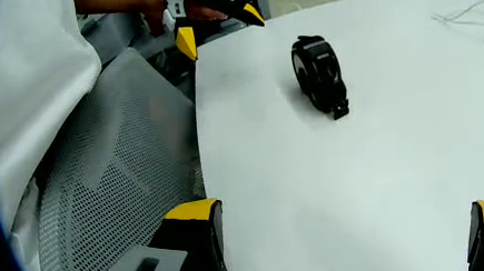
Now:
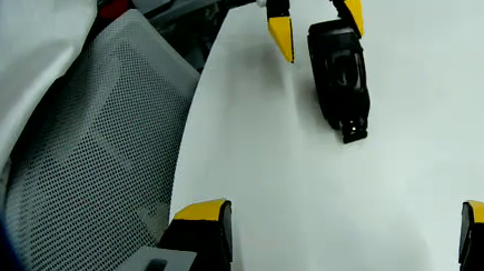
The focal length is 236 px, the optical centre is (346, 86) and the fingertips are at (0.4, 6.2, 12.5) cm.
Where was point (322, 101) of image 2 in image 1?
[311, 94]
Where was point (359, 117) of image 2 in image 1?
[341, 100]
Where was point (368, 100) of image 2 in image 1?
[345, 87]
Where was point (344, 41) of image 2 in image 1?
[324, 48]
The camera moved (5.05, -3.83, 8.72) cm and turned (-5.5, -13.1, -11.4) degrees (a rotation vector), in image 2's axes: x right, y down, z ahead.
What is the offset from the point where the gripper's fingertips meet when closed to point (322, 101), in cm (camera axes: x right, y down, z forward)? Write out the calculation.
Match in image 1: (311, 94)
Lens distortion: small
Without the rotation = (311, 94) rotated by (5.5, 13.1, 11.4) degrees = (366, 70)
Shift in x = 366 - 322 = 44 px
Pixels from centre = 366 - 346 = 20 px
Depth = (focal length · move right - pixels from centre · move ahead) / shift = (236 · 5.05 - 20 · 8.72) / 44 = (1191.8 - 174.4) / 44 = 1017.4 / 44 = 23.1 cm
Right of the camera = (x - centre x) · depth / focal length = (322 - 346) · 23.1 / 236 = -2.3 cm
Down from the camera = (y - centre y) · depth / focal length = (101 - 86) · 23.1 / 236 = 1.5 cm
Offset = (right, down, depth) - fingertips = (-2.3, 1.5, 23.1) - (0.4, 6.2, 12.5) = (-2.7, -4.7, 10.6) cm
Between the fingers? no
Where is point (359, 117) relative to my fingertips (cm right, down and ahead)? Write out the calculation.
Match in image 1: (341, 100)
Lens distortion: small
Without the rotation = (341, 100) rotated by (5.5, 13.1, 11.4) degrees = (395, 82)
Shift in x = 395 - 359 = 36 px
Pixels from centre = 395 - 346 = 49 px
Depth = (focal length · move right - pixels from centre · move ahead) / shift = (236 · 5.05 - 49 · 8.72) / 36 = (1191.8 - 427.28) / 36 = 764.52 / 36 = 21.2 cm
Right of the camera = (x - centre x) · depth / focal length = (359 - 346) · 21.2 / 236 = 1.2 cm
Down from the camera = (y - centre y) · depth / focal length = (117 - 86) · 21.2 / 236 = 2.8 cm
Offset = (right, down, depth) - fingertips = (1.2, 2.8, 21.2) - (0.4, 6.2, 12.5) = (0.8, -3.4, 8.7) cm
Between the fingers? no
